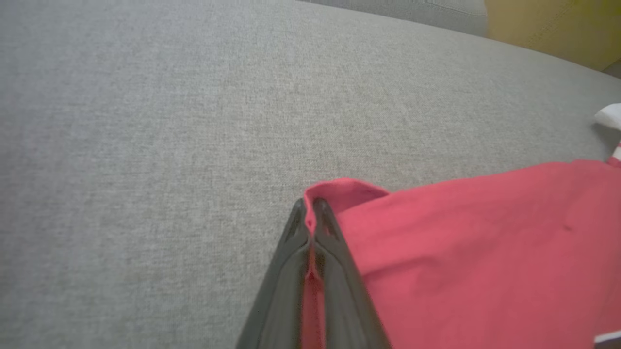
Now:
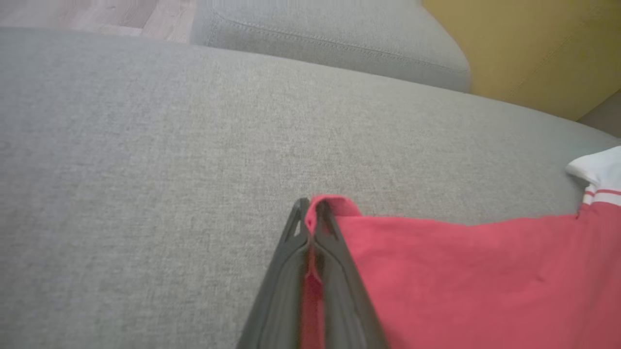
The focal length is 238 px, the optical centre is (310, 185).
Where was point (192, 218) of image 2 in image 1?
[194, 156]
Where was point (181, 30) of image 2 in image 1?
out of view
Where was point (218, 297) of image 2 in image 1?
[226, 231]
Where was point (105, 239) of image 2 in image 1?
[106, 177]
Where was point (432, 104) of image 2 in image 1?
[447, 44]
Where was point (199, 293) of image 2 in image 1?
[206, 228]
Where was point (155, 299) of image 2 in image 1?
[161, 233]
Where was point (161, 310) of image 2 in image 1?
[169, 244]
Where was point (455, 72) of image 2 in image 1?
[472, 18]
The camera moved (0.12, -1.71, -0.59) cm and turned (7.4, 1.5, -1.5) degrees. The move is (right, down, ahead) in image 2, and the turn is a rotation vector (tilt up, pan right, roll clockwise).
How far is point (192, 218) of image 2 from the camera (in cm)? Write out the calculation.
Match in image 1: (194, 156)
Lens distortion: small
Without the rotation = (194, 156) rotated by (-7.4, -1.5, 1.5) degrees = (188, 184)
Disparity in y = 184 − 218 = -34 px
Pixels from centre = 184 − 185 = -1 px
Depth = (focal length × move down − pixels from centre × move ahead) ÷ disparity = (238 × (-1.71) − (-1) × (-0.59)) ÷ (-34) = (-406.98 − 0.59) ÷ (-34) = -407.57 ÷ (-34) = 12.0 cm
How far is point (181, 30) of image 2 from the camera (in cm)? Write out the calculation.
Match in image 1: out of view, so can't triangulate
Depth by eye ≈ 89.7 cm
